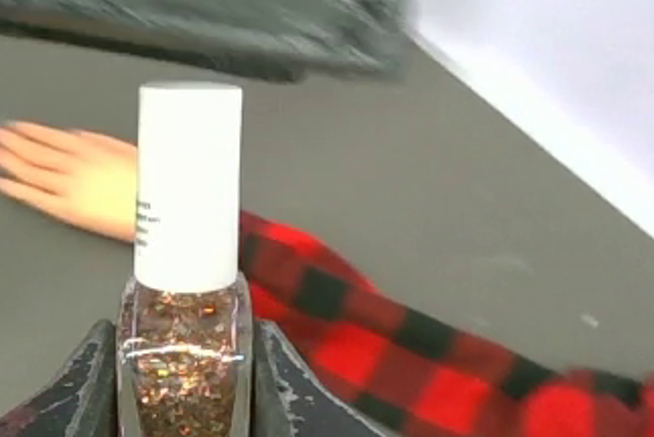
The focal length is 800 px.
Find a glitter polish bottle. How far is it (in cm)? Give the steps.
Position in the image: (185, 305)
Edges: (122, 303), (248, 303)
Apparent span = 248 - 122 = 126 px
Physical span: about 1.9 cm
Depth = focal length * physical span / apparent span = 800 * 1.9 / 126 = 12.1 cm
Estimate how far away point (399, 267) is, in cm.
61.9
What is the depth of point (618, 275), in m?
0.64
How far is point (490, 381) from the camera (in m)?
0.52
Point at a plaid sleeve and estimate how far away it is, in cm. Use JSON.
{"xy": [573, 431], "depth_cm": 48.4}
